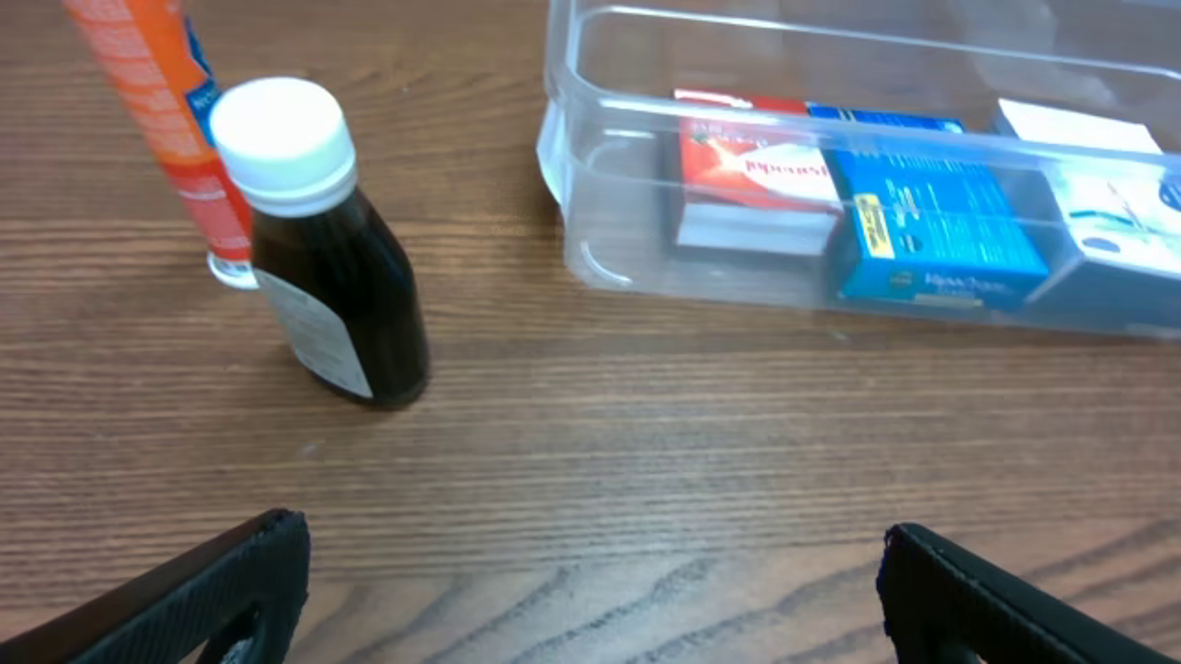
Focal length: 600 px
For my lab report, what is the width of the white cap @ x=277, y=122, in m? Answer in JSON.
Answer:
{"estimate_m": 0.028}
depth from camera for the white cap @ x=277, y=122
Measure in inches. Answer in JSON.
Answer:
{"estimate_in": 5.5}
